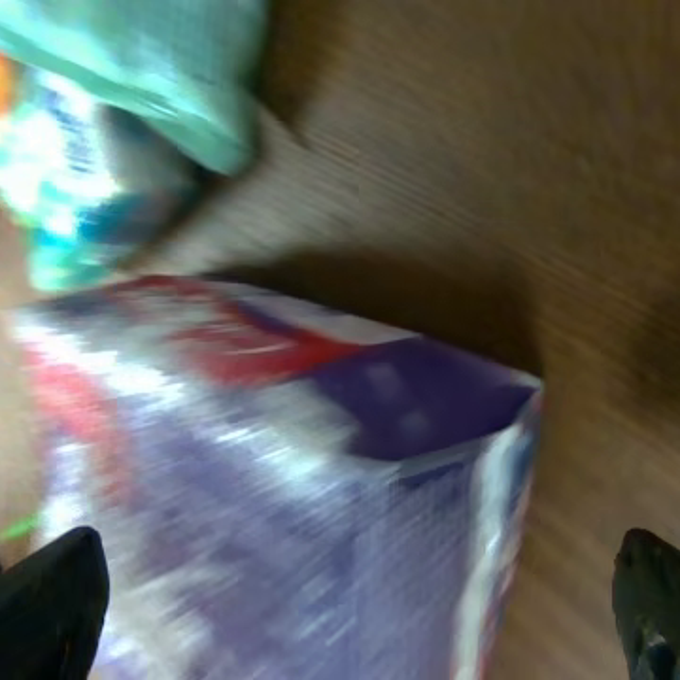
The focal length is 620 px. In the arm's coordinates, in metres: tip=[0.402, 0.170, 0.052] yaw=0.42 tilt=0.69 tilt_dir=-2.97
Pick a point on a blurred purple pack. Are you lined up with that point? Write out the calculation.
Blurred purple pack: at (284, 493)
Going straight down, the gripper lands at: (352, 562)
Error right in the image ≈ -0.012 m
Error up in the image ≈ 0.008 m
Image right, in the arm's axes = (cos(yaw), sin(yaw)) = (cos(0.42), sin(0.42)) = (0.913, 0.408)
Image up, in the arm's axes = (-sin(yaw), cos(yaw)) = (-0.408, 0.913)
Move = error right × image right + error up × image up = -0.012 × (0.913, 0.408) + 0.008 × (-0.408, 0.913) = (-0.014, 0.002) m
New position = tip + move = (0.402, 0.170) + (-0.014, 0.002) = (0.388, 0.172) m
Length of the move = √((-0.014)² + 0.002²) = 0.014 m
Lined up (within 0.02 m)? 0.014 < 0.02, so yes
